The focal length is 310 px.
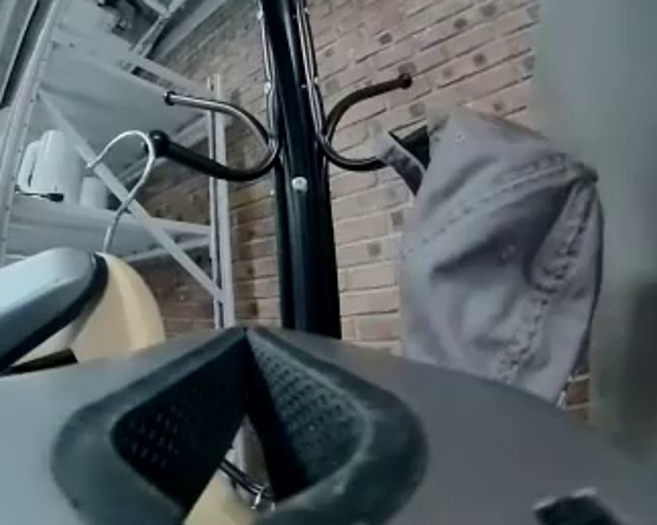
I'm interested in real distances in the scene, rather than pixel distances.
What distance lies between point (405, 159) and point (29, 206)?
0.695 m

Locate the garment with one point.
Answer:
(507, 245)

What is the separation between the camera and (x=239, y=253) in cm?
98.4

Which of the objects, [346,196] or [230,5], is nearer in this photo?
[346,196]

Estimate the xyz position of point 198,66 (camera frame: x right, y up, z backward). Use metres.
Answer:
(-0.576, 0.899, -1.130)

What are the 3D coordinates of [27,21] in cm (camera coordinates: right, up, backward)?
(-155.5, 121.3, -77.6)

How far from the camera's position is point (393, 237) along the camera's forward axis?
74.3 centimetres

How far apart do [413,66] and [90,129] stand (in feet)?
3.771

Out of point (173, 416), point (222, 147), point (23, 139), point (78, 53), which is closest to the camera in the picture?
point (173, 416)

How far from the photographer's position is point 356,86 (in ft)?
2.509

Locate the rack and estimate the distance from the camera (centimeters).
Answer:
(293,173), 25.9 centimeters

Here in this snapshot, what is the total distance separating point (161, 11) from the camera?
3.194 feet

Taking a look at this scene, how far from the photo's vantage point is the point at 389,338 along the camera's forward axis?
29.76 inches

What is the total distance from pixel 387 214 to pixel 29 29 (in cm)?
208.5

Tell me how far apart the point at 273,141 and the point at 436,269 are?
18.0 cm

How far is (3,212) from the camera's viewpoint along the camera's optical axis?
359 millimetres

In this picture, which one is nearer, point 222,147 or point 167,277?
point 222,147

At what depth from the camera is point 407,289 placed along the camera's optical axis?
17.8cm

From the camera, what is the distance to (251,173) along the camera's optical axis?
0.250 meters
